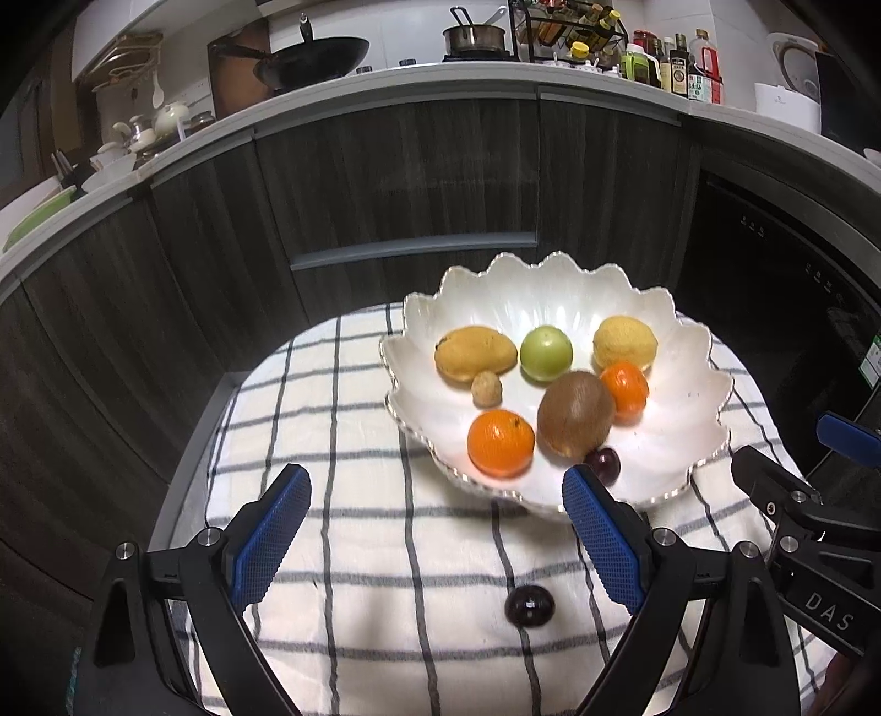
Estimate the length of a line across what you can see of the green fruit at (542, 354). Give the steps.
Physical span ≈ 5.1 cm
Edge pixels: (520, 370), (568, 337)
Apparent span = sqrt((568 - 520)^2 + (370 - 337)^2) = 58 px
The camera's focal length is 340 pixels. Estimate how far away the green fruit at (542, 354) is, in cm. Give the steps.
Depth = focal length * physical span / apparent span = 340 * 5.1 / 58 = 29.9 cm
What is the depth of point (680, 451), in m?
0.200
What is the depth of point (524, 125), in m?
0.531
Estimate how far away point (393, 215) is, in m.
0.679
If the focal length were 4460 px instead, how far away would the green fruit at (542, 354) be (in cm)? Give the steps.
Depth = focal length * physical span / apparent span = 4460 * 5.1 / 58 = 392.2 cm
